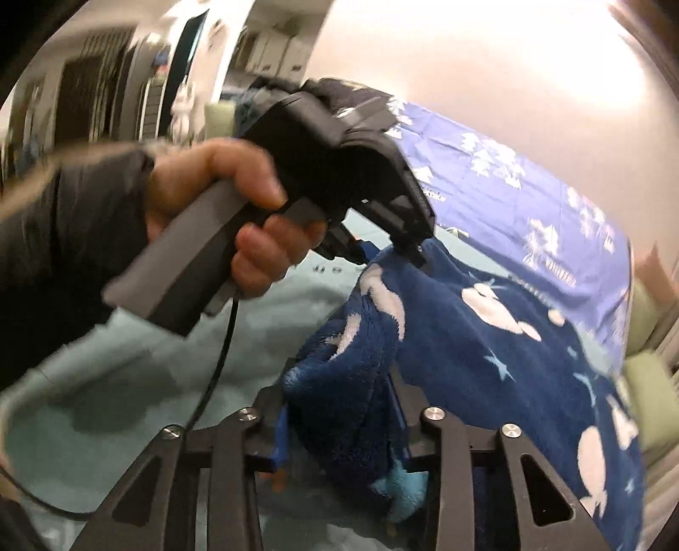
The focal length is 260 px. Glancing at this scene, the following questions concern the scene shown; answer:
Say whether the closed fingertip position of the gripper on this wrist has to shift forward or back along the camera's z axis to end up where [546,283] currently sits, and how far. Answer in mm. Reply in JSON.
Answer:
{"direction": "forward", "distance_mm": 519}

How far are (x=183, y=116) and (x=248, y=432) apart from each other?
308.9 centimetres

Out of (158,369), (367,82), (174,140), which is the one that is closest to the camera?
(158,369)

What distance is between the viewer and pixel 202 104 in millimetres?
1834

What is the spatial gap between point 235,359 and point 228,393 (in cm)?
2.6

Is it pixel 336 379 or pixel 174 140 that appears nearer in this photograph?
pixel 336 379

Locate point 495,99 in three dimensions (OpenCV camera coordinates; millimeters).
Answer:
(779, -1011, 858)

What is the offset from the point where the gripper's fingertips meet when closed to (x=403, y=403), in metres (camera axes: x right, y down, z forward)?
(0.021, 0.000, -0.044)

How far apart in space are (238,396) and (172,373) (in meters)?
0.045

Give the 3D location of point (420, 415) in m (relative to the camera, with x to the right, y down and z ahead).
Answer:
(0.026, 0.038, 0.078)

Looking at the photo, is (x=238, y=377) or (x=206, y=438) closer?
(x=206, y=438)

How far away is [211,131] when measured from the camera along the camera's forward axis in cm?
84.3

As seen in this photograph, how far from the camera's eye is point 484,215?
77.3 cm

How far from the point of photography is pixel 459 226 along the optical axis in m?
0.699

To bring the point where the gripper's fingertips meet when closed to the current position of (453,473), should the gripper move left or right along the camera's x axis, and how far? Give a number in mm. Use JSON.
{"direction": "right", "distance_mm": 27}

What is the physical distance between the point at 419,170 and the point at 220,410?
1.072 metres

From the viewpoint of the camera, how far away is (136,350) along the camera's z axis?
0.432 feet

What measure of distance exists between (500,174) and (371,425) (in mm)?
1206

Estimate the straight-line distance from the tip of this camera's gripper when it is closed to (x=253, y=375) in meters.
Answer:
0.062

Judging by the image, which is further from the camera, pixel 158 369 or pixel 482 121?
pixel 482 121

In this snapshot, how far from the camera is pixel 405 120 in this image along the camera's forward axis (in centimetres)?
102.0

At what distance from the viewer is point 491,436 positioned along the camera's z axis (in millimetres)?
67

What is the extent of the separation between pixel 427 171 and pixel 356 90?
2.035 feet

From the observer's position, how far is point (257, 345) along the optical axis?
0.562 ft

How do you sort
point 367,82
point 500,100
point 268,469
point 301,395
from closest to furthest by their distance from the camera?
point 268,469, point 301,395, point 500,100, point 367,82

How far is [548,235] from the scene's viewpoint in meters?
0.764

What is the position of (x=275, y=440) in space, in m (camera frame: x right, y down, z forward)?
(-0.020, 0.043, 0.070)
